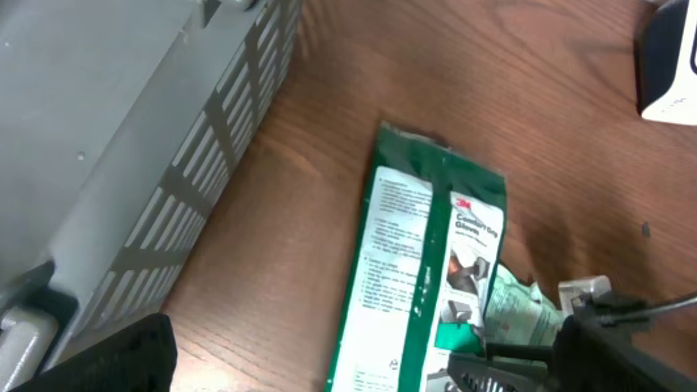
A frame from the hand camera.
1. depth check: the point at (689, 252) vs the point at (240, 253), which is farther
point at (689, 252)
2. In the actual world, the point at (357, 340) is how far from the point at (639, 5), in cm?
49.4
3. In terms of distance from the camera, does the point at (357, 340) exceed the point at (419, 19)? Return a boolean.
False
